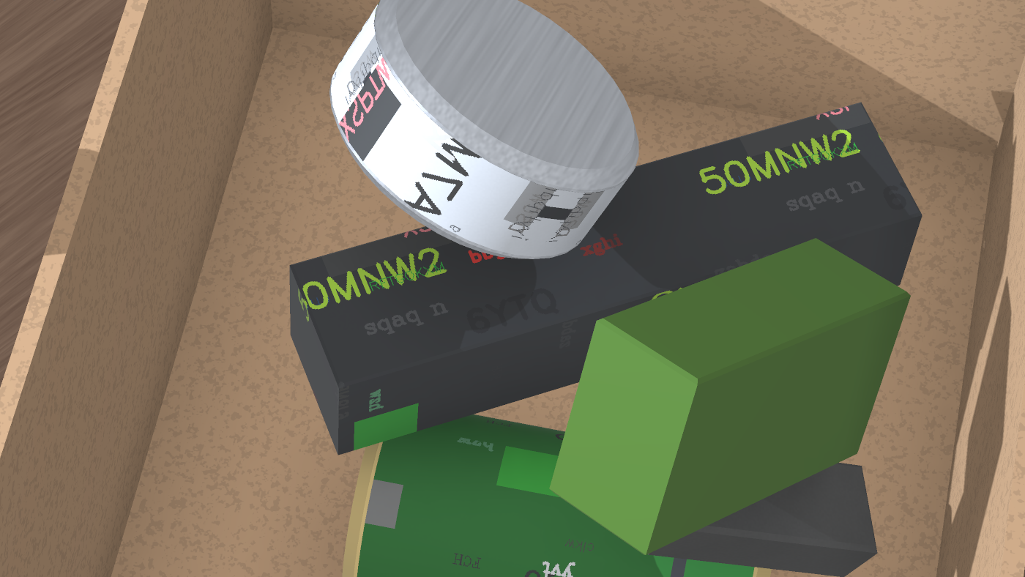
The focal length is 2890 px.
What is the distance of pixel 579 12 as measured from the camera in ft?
3.114

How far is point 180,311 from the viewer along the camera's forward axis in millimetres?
920

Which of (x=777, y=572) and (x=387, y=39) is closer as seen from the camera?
(x=387, y=39)

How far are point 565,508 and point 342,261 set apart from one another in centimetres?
9.6

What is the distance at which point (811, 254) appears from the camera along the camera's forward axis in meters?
0.797

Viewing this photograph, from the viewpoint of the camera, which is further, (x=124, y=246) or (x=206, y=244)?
(x=206, y=244)

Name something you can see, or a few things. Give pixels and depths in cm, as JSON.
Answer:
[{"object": "box", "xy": [535, 319], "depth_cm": 81.8}, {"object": "can", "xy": [485, 123], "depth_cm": 77.5}]

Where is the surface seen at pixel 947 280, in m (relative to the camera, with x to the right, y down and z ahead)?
(0.143, -0.003, 0.948)

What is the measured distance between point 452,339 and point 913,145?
230mm

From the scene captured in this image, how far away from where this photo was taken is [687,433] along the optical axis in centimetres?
73.0

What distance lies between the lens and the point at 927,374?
93.0 cm

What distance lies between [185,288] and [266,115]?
0.081 metres

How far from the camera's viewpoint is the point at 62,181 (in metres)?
0.962

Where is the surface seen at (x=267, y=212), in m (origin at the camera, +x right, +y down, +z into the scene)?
(-0.081, -0.025, 0.955)

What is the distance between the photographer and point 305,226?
3.124 ft

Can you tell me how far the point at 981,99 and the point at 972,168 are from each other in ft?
0.106

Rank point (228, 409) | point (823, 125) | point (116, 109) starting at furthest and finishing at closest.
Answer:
point (228, 409), point (823, 125), point (116, 109)

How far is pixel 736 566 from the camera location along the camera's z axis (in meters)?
0.824
